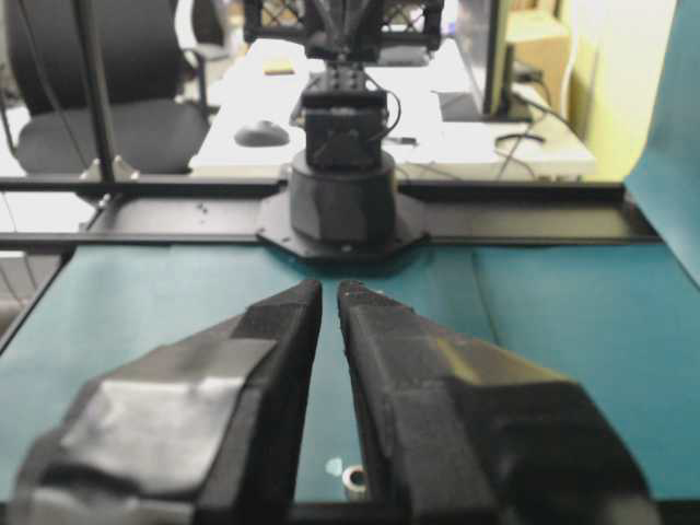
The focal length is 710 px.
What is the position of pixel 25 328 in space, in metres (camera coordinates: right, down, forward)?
(-0.273, 0.048, 0.606)

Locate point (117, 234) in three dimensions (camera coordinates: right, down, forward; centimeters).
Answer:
(-23.7, -4.0, 74.0)

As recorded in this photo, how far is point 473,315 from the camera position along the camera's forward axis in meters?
0.63

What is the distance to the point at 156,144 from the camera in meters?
1.58

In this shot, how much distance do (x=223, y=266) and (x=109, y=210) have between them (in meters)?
0.19

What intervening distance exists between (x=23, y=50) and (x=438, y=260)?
138.7 centimetres

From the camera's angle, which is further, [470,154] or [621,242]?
[470,154]

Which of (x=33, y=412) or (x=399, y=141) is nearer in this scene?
(x=33, y=412)

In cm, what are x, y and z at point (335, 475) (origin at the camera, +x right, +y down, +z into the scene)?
(-0.7, 13.2, 46.3)

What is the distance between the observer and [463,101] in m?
1.26

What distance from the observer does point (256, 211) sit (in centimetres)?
81.8

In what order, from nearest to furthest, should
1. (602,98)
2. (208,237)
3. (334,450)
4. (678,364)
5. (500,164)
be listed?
(334,450) < (678,364) < (208,237) < (500,164) < (602,98)

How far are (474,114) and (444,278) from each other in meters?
0.61

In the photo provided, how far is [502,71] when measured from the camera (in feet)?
4.06

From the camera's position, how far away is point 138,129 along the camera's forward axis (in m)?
1.65

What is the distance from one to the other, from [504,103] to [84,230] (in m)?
0.77

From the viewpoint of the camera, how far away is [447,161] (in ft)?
3.34

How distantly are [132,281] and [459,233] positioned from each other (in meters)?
0.34

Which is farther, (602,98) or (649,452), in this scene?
(602,98)

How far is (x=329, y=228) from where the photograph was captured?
666 mm

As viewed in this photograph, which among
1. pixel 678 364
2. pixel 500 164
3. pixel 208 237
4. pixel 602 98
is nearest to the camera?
pixel 678 364

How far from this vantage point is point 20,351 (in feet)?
1.90

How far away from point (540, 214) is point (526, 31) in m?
1.32
